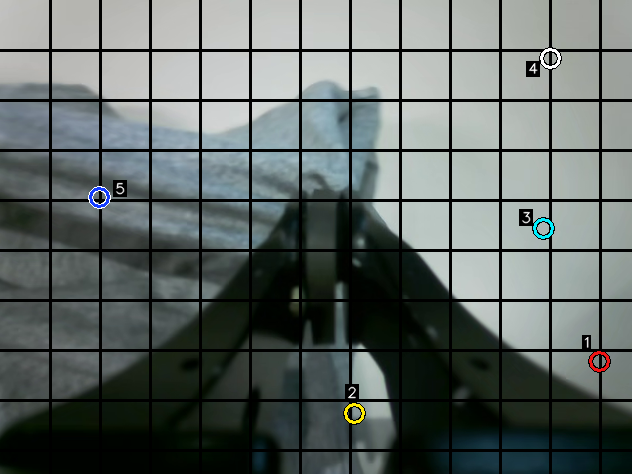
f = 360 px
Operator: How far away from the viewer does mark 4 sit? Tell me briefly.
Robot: About 24.4 centimetres from the camera.
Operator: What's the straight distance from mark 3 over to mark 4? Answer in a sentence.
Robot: It comes to 12.5 centimetres.
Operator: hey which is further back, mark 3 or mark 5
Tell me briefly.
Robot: Farther: mark 3
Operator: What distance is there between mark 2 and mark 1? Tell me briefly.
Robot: About 17.9 centimetres apart.
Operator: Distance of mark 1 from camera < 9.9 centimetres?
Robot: No.
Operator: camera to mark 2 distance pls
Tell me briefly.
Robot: Looks like 21.2 centimetres.
